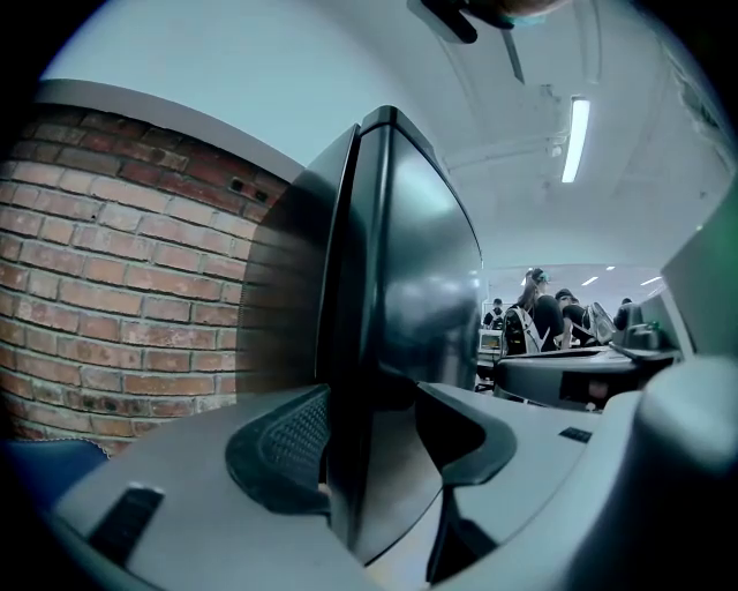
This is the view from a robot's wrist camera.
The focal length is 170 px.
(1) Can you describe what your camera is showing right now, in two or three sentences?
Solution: A tall, glossy dark object with rounded edges stands right in front of me, between my two black gripper fingers. To the left is a brick wall with a plain pale section above it. Off to the right, several people in dark clothes are gathered around work surfaces in a bright room with strip lights on the ceiling.
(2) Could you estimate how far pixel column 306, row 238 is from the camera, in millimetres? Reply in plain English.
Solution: Close to 117 mm.
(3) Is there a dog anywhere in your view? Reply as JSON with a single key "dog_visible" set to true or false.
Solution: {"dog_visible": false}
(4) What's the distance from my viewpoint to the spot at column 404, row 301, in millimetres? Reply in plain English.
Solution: Roughly 97 mm.
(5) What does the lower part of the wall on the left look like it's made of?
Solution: Reddish brick with pale mortar
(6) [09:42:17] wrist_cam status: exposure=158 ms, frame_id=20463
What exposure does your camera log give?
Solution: 158 ms
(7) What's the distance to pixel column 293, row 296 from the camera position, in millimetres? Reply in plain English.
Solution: Close to 117 mm.
